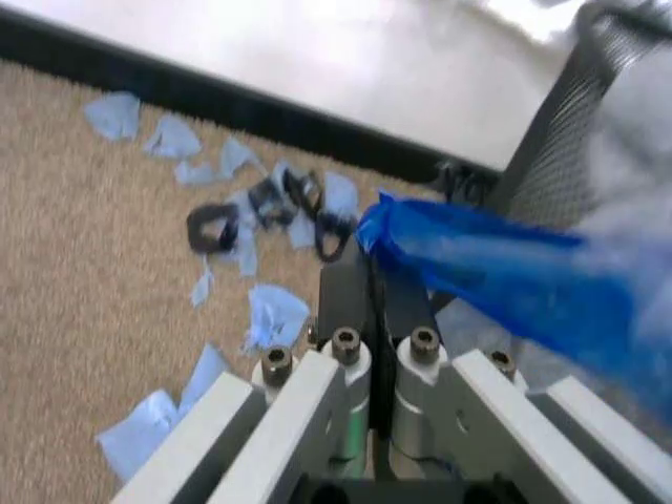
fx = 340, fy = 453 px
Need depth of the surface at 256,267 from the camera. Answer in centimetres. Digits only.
36.1
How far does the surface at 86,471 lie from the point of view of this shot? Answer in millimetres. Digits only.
241
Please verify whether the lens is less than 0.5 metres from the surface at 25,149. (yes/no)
Yes
